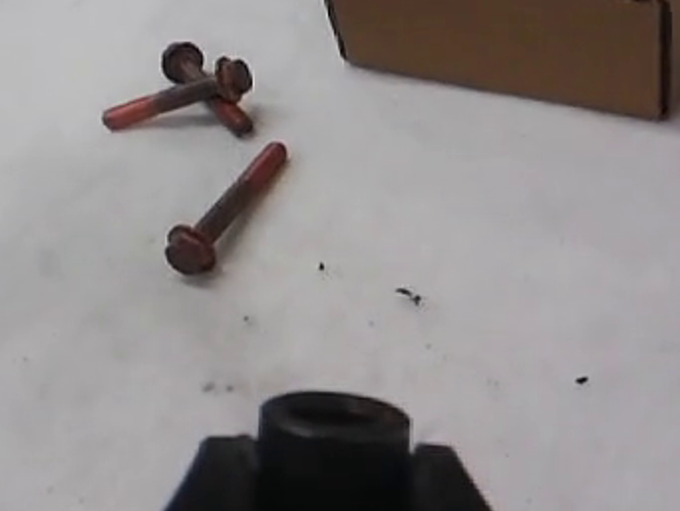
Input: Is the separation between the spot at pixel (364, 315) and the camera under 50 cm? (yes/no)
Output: yes
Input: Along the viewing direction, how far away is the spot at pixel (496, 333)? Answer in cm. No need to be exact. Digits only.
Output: 31
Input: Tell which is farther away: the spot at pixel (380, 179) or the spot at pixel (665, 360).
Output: spot at pixel (380, 179)
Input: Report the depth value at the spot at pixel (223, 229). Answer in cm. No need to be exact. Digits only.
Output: 36
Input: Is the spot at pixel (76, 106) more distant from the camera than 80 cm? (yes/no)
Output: no
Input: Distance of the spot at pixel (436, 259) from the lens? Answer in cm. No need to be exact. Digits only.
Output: 34
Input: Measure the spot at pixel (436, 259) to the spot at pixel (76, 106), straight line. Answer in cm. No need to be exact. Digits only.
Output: 22
